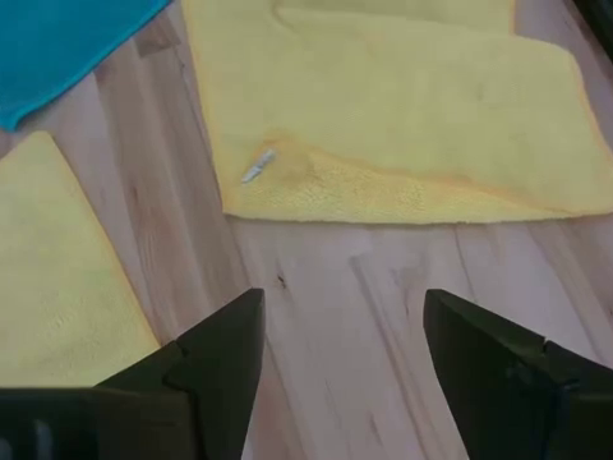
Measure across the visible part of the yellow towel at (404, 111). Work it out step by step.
Actual size ≈ 30.7 cm
Endpoints: (203, 111), (590, 111)
Apparent size = 590 - 203 = 387 px
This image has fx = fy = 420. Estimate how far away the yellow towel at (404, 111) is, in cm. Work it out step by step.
Distance from the camera = focal length * actual size / apparent size = 420 * 30.7 / 387 = 33.3 cm
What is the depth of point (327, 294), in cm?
30.6
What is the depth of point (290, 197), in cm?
32.4
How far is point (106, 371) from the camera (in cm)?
30.8
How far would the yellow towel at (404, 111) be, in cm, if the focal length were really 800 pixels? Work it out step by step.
Distance from the camera = focal length * actual size / apparent size = 800 * 30.7 / 387 = 63.5 cm
